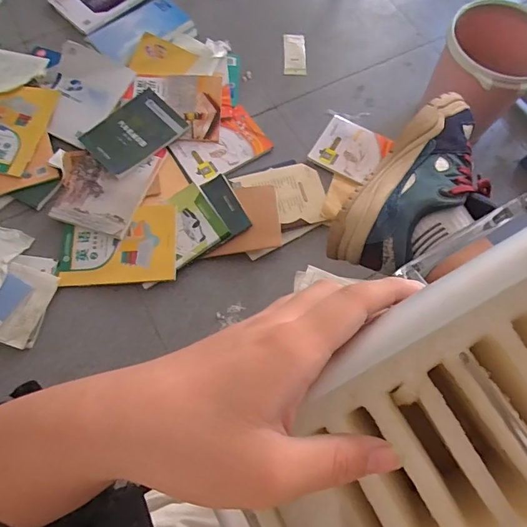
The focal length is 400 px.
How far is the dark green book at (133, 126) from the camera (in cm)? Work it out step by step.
Edges: (96, 160), (171, 107)
Actual size ≈ 25.5 cm
Apparent size = √((171 − 96)² + (160 − 107)²) = 92 px
Depth = focal length × actual size / apparent size = 400 × 25.5 / 92 = 110.9 cm
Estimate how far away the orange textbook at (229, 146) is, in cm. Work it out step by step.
Edges: (184, 173), (257, 123)
Actual size ≈ 24.5 cm
Apparent size = √((257 − 184)² + (173 − 123)²) = 88 px
Depth = focal length × actual size / apparent size = 400 × 24.5 / 88 = 111.4 cm
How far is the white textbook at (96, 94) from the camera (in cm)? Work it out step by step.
Edges: (101, 54), (57, 138)
Actual size ≈ 26.8 cm
Apparent size = √((101 − 57)² + (138 − 54)²) = 95 px
Depth = focal length × actual size / apparent size = 400 × 26.8 / 95 = 112.8 cm
